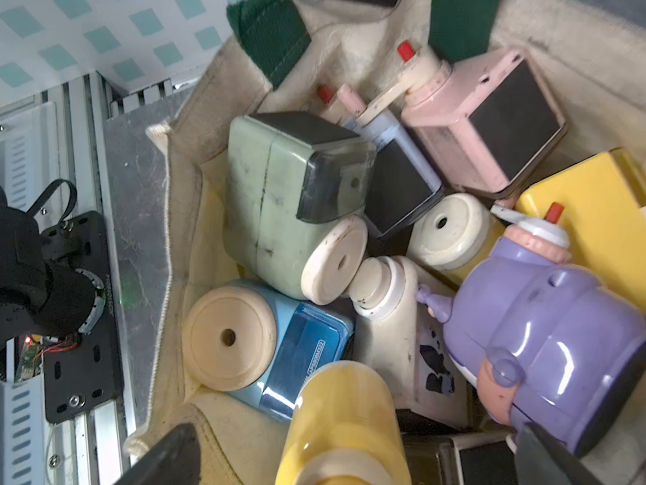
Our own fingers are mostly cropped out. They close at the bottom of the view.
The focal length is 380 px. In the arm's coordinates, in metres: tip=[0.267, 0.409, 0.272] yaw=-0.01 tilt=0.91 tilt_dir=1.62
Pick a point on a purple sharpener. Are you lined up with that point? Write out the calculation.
Purple sharpener: at (545, 332)
Spot straight below the gripper: (367, 449)
Offset right in the image: about 0.070 m
Offset up in the image: about 0.040 m
Image right, in the arm's axes = (cos(yaw), sin(yaw)) = (cos(-0.01), sin(-0.01)) = (1.000, -0.010)
Image up, in the arm's axes = (-sin(yaw), cos(yaw)) = (0.010, 1.000)
Move = offset right * image right + offset up * image up = 0.070 * (1.000, -0.010) + 0.040 * (0.010, 1.000) = (0.070, 0.039) m
Goal = tip + move = (0.267, 0.409) + (0.070, 0.039) = (0.337, 0.448) m
Length of the move = sqrt(0.070^2 + 0.039^2) = 0.080 m
Lined up (within 0.02 m)? 0.080 >= 0.02, so no
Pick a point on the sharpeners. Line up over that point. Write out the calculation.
Sharpeners: at (278, 205)
Spot straight below the gripper: (367, 449)
Offset right in the image: about -0.043 m
Offset up in the image: about 0.095 m
Image right, in the arm's axes = (cos(yaw), sin(yaw)) = (cos(-0.01), sin(-0.01)) = (1.000, -0.010)
Image up, in the arm's axes = (-sin(yaw), cos(yaw)) = (0.010, 1.000)
Move = offset right * image right + offset up * image up = -0.043 * (1.000, -0.010) + 0.095 * (0.010, 1.000) = (-0.042, 0.095) m
Goal = tip + move = (0.267, 0.409) + (-0.042, 0.095) = (0.225, 0.504) m
Length of the move = sqrt((-0.042)^2 + 0.095^2) = 0.104 m
Lined up already (within 0.02 m)? 0.104 >= 0.02, so no
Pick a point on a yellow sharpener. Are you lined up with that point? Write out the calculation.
Yellow sharpener: at (336, 484)
Spot straight below the gripper: (367, 449)
Offset right in the image: about -0.009 m
Offset up in the image: about -0.008 m
Image right, in the arm's axes = (cos(yaw), sin(yaw)) = (cos(-0.01), sin(-0.01)) = (1.000, -0.010)
Image up, in the arm's axes = (-sin(yaw), cos(yaw)) = (0.010, 1.000)
Move = offset right * image right + offset up * image up = -0.009 * (1.000, -0.010) + (-0.008) * (0.010, 1.000) = (-0.009, -0.008) m
Goal = tip + move = (0.267, 0.409) + (-0.009, -0.008) = (0.258, 0.401) m
Length of the move = sqrt((-0.009)^2 + (-0.008)^2) = 0.012 m
Lined up (within 0.02 m)? 0.012 < 0.02, so yes
